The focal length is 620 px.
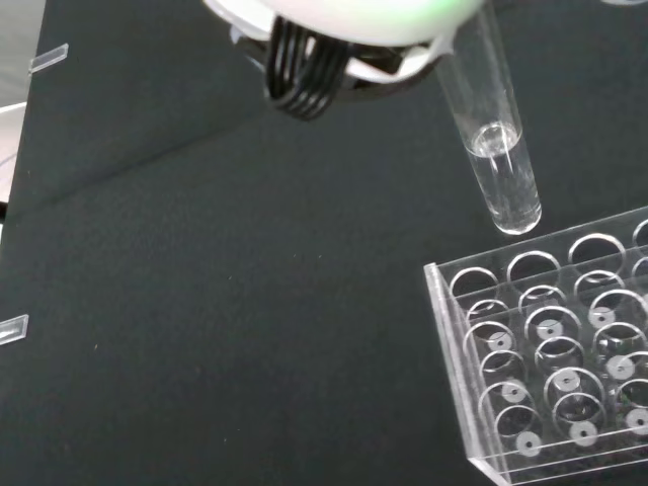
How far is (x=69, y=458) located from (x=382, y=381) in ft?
0.667

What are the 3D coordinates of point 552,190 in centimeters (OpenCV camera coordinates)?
(12.0, -2.8, 33.1)

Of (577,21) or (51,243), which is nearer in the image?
(577,21)

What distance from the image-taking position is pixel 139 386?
1.257 feet

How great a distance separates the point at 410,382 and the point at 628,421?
0.099 metres

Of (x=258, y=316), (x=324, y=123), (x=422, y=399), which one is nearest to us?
(x=422, y=399)

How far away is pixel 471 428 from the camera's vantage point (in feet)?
0.718

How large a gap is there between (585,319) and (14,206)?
1.457ft

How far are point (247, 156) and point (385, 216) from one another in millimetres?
121

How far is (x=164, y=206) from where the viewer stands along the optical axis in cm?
44.4

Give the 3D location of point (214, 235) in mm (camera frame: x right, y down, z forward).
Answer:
(-75, -6, 413)

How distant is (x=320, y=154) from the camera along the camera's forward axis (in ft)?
1.335

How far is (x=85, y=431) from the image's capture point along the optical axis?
38.4 centimetres

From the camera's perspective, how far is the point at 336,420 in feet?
1.057

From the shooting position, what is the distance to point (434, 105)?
1.270 ft

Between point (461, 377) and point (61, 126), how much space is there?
44.3 cm

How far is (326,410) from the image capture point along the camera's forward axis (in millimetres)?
327

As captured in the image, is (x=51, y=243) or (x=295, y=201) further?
(x=51, y=243)

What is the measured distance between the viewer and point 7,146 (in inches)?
47.03

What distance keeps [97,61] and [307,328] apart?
354 mm

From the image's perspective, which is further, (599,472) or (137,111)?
(137,111)

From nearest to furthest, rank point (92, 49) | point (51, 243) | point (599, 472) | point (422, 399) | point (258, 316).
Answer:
point (599, 472) → point (422, 399) → point (258, 316) → point (51, 243) → point (92, 49)

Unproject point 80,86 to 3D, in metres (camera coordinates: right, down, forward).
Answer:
(-0.218, -0.140, 0.553)
